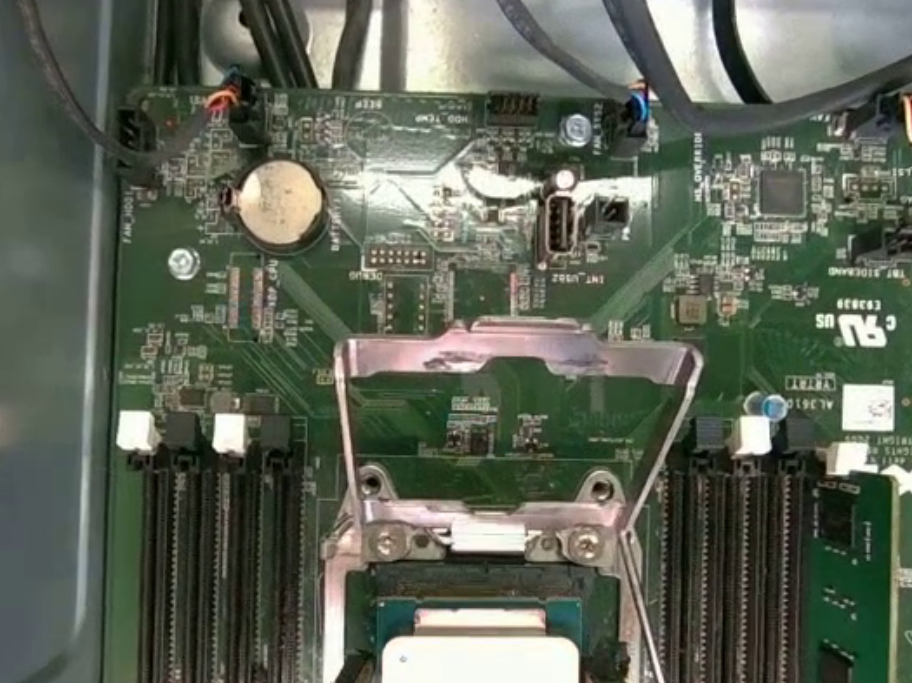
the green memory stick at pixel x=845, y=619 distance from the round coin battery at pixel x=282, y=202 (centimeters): 16
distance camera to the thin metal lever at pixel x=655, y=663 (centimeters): 16
